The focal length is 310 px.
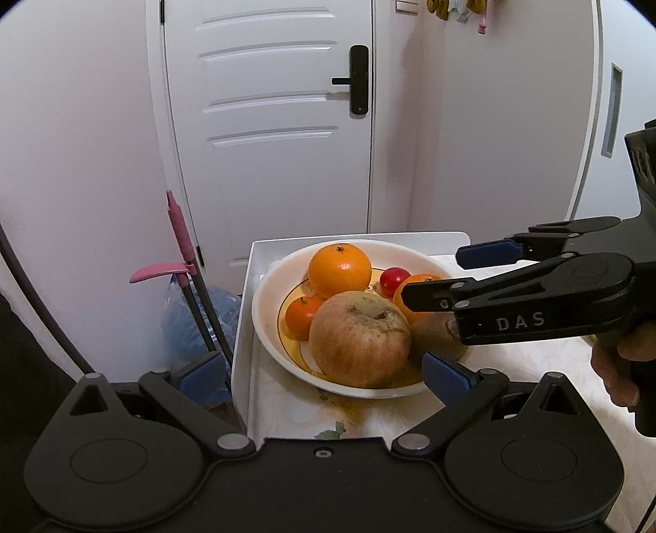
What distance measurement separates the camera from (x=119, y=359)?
718 millimetres

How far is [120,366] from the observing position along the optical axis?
2.350 feet

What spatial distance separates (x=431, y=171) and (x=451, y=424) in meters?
1.12

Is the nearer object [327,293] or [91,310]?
[327,293]

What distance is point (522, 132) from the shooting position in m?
0.51

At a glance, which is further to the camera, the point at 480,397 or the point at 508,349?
the point at 508,349

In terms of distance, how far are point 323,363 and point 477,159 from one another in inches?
30.76

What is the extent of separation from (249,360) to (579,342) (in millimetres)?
356

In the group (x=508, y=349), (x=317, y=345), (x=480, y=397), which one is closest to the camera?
(x=480, y=397)

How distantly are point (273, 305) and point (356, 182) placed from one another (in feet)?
3.38

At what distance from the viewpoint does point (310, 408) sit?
22.1 cm

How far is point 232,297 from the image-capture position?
0.90m

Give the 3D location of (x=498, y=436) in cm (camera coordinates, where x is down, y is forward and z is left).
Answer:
(3.5, 5.7, -4.0)

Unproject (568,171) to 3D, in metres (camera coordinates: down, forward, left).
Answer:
(-0.212, 0.407, -0.452)

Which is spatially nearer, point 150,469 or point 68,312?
point 150,469

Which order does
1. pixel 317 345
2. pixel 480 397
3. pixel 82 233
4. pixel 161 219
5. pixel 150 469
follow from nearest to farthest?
pixel 150 469 → pixel 480 397 → pixel 317 345 → pixel 82 233 → pixel 161 219

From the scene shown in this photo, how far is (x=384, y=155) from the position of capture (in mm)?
1129

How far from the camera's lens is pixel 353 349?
7.21 inches

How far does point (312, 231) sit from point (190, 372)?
1243mm

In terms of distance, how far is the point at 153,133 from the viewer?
0.92 metres

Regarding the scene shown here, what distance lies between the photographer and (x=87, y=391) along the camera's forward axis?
0.07m

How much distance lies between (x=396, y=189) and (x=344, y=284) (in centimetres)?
106.4

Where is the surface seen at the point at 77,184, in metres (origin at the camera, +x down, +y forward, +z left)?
(-0.247, 0.539, 0.606)
